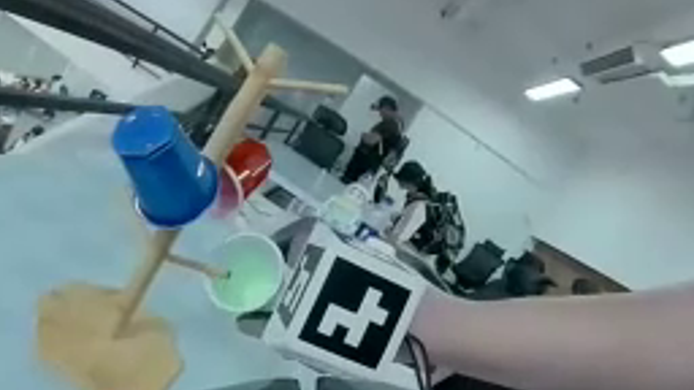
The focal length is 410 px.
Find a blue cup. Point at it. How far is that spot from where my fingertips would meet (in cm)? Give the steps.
Where the fingertips would meet: pixel (331, 367), depth ≈ 11.0 cm
Blue cup: pixel (166, 169), depth ≈ 28.0 cm
Forward = object depth − fingertip depth = 28.0 − 11.0 = 17.0 cm
Right of the fingertips ≈ -10.4 cm
Down from the fingertips ≈ -6.0 cm
Total distance = √(forward² + right² + down²) = √(17.0² + (-10.4)² + (-6.0)²) = 20.8 cm
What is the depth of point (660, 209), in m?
3.647
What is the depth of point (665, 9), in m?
2.702
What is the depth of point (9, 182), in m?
0.515
